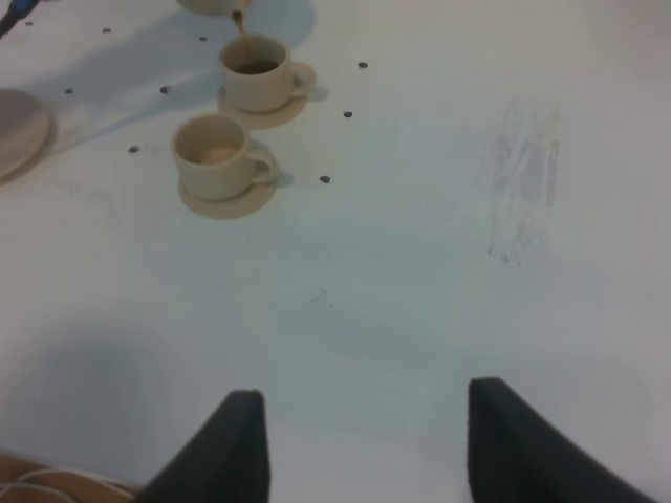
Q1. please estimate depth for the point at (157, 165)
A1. 49.8 cm

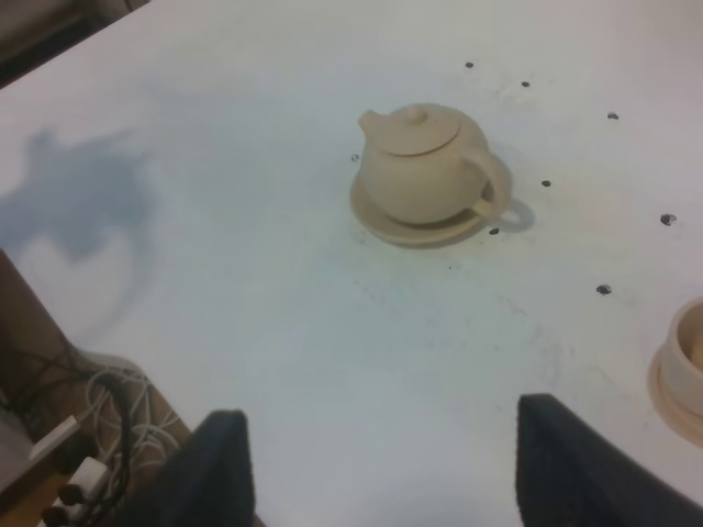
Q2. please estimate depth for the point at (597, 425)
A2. 35.9 cm

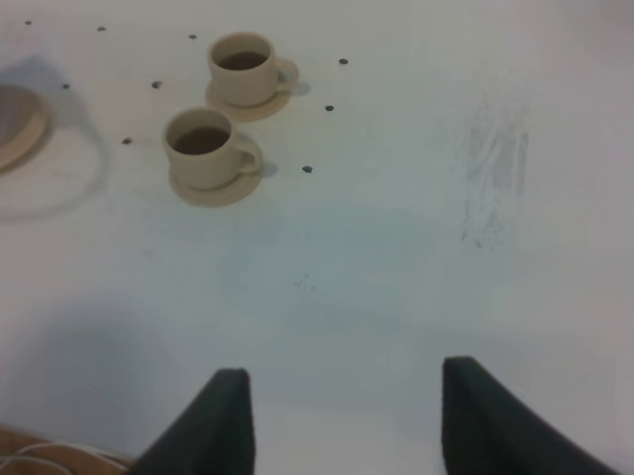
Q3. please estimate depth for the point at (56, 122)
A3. 53.0 cm

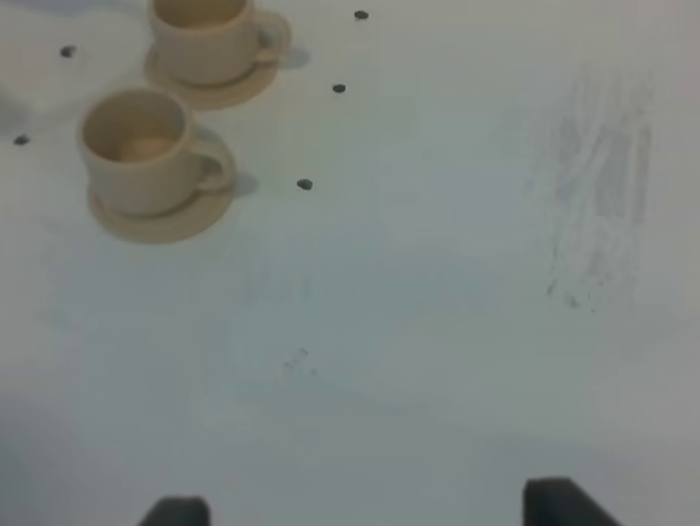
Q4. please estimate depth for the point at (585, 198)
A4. 47.2 cm

